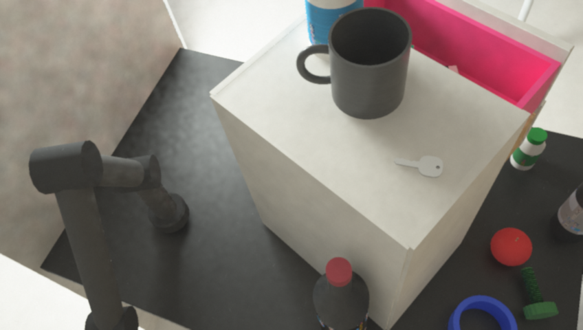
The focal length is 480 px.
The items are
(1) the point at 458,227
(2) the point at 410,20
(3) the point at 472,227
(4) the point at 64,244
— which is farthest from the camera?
(4) the point at 64,244

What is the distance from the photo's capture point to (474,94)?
535 millimetres

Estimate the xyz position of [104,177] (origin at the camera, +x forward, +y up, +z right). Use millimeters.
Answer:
(628, -17, -246)

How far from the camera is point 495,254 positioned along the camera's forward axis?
80.2 cm

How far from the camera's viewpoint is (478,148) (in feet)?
1.64

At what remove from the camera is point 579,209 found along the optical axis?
74.4cm

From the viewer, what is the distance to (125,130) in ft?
3.47

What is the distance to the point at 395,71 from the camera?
475mm

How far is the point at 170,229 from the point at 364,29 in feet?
1.85

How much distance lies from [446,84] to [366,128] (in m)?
0.11

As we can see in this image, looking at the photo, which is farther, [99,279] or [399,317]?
[399,317]

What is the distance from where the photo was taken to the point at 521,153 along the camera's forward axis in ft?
2.86

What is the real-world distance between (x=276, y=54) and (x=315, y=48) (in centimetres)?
11.4

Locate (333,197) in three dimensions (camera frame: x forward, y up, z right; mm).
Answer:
(506, -35, 45)

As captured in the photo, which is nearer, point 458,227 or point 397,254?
point 397,254

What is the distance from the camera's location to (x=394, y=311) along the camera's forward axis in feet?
2.22

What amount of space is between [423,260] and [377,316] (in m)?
0.23
